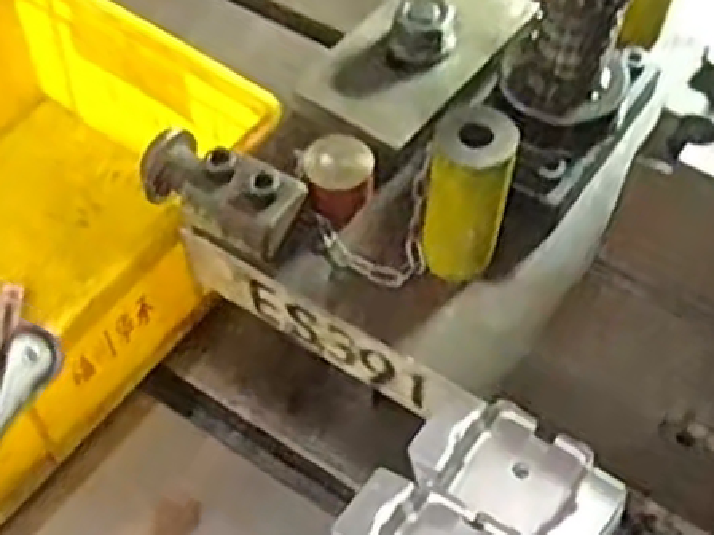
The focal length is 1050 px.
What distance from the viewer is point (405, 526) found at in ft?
1.485

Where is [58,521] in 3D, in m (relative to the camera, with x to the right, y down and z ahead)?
(-0.191, 0.162, 0.640)

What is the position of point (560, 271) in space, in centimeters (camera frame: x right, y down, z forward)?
(11.2, 0.4, 60.0)

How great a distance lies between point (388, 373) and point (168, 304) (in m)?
0.174

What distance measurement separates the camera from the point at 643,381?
0.550 meters

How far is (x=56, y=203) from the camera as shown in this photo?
77.2 cm

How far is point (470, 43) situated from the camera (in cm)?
66.5

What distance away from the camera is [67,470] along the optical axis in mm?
656

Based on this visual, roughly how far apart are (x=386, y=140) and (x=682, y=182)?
6.72 inches

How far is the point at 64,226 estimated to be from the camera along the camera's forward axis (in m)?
0.764

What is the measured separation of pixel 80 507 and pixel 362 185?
0.270 metres

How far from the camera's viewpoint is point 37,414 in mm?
617

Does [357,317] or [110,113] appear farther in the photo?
[110,113]

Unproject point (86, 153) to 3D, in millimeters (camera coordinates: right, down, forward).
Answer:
(-209, -85, 799)

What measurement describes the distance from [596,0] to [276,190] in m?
0.187

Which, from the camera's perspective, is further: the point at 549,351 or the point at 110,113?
the point at 110,113

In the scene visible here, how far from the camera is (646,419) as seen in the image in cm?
55.0

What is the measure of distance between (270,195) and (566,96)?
0.174m

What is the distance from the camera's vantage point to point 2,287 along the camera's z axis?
0.714 m

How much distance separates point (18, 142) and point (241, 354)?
0.257 meters
